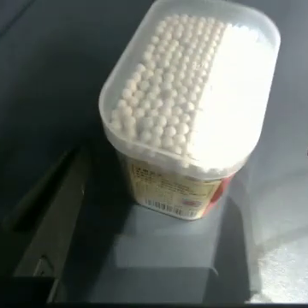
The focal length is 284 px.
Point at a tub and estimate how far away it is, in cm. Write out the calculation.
Location: (191, 93)
Edge pixels: (104, 84), (262, 124)
Size in pixels = sqrt((262 - 104)^2 + (124 - 84)^2) = 163 px
Physical size: about 6.5 cm
Depth = focal length * physical size / size in pixels = 284 * 6.5 / 163 = 11.3 cm
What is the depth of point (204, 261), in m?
0.166
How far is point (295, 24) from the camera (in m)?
0.251
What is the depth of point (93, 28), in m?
0.238
